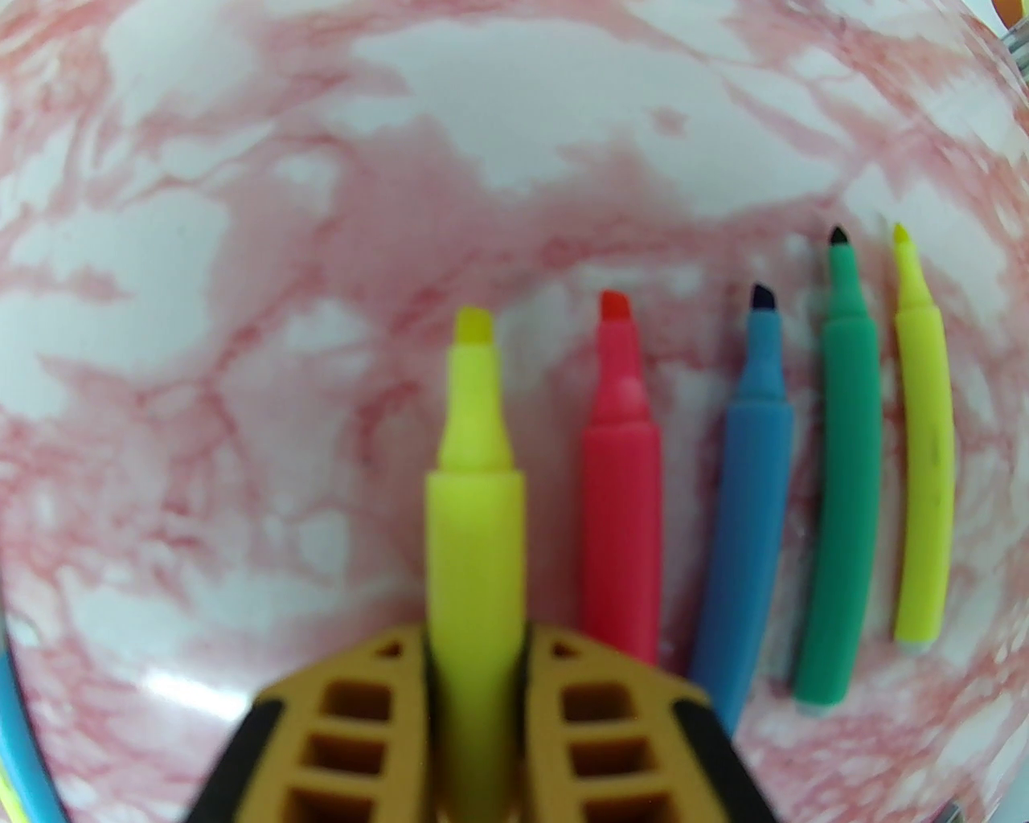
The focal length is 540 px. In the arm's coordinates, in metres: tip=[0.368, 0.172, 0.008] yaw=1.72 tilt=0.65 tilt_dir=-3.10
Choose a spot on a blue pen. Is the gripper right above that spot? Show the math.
Blue pen: pixel (759, 424)
Going straight down, the gripper lands at: (493, 655)
Error right in the image ≈ 0.051 m
Error up in the image ≈ 0.041 m
Image right, in the arm's axes = (cos(yaw), sin(yaw)) = (cos(1.72), sin(1.72)) = (-0.149, 0.989)
Image up, in the arm's axes = (-sin(yaw), cos(yaw)) = (-0.989, -0.149)
Move = error right · image right + error up · image up = 0.051 · (-0.149, 0.989) + 0.041 · (-0.989, -0.149) = (-0.048, 0.044) m
Target = tip + move = (0.368, 0.172) + (-0.048, 0.044) = (0.320, 0.216) m
Distance to move = √((-0.048)² + 0.044²) = 0.065 m
Lined up (within 0.02 m)? 0.065 ≥ 0.02, so no
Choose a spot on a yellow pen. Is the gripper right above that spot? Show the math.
Yellow pen: pixel (473, 489)
Going straight down, the gripper lands at: (493, 655)
Error right in the image ≈ -0.005 m
Error up in the image ≈ 0.031 m
Image right, in the arm's axes = (cos(yaw), sin(yaw)) = (cos(1.72), sin(1.72)) = (-0.149, 0.989)
Image up, in the arm's axes = (-sin(yaw), cos(yaw)) = (-0.989, -0.149)
Move = error right · image right + error up · image up = -0.005 · (-0.149, 0.989) + 0.031 · (-0.989, -0.149) = (-0.030, -0.010) m
Target = tip + move = (0.368, 0.172) + (-0.030, -0.010) = (0.338, 0.162) m
Distance to move = √((-0.030)² + (-0.010)²) = 0.032 m
Lined up (within 0.02 m)? 0.032 ≥ 0.02, so no
